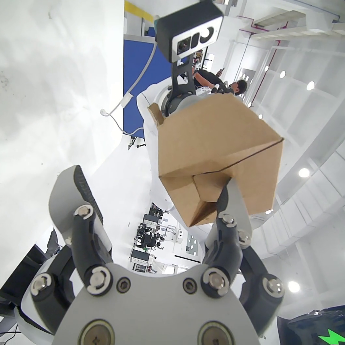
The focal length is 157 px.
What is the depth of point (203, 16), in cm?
14.4
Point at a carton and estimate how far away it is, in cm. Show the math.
Location: (214, 143)
Opposite edges: (158, 168), (283, 145)
Size in pixels = √((283 - 158)² + (168 - 145)²) = 127 px
Real size ≈ 8.3 cm
Depth = focal length × real size / size in pixels = 157 × 8.3 / 127 = 10.3 cm
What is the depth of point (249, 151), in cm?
9.9
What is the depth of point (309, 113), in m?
3.818
